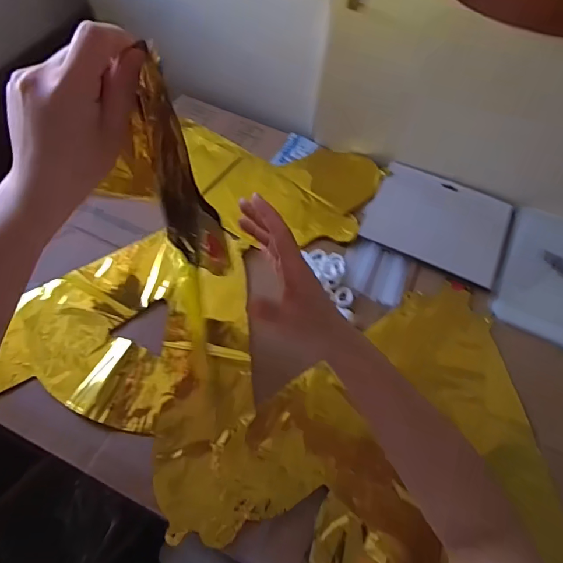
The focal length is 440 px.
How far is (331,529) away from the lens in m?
0.467

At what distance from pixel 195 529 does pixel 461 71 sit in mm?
650

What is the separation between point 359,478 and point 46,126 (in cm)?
44.0

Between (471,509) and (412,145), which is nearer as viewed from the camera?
(471,509)

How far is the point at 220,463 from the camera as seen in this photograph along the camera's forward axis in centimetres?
48.8

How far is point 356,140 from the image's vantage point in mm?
698

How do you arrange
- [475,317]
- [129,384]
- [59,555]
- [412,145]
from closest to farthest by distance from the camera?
1. [129,384]
2. [475,317]
3. [412,145]
4. [59,555]

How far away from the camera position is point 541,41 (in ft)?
1.731

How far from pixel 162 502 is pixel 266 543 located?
121mm

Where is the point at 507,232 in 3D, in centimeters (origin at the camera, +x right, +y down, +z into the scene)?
(33.8, -7.4, 65.8)

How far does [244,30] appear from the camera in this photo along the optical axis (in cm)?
84.8

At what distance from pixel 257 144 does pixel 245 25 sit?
0.290 m

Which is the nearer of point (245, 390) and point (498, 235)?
point (245, 390)

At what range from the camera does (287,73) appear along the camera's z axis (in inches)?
34.57

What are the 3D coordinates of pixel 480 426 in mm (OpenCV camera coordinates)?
(229, 166, 506)

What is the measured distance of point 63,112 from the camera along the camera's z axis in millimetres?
251

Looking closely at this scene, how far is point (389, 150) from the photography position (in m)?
0.688

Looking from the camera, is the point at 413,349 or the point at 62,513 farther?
the point at 62,513

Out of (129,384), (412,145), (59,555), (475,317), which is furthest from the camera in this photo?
(59,555)

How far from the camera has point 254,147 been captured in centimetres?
73.0

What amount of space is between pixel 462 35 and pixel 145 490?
2.217 feet

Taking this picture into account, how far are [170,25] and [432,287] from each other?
0.681 metres

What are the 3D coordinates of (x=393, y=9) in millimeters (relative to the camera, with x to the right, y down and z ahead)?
(153, -371, 600)
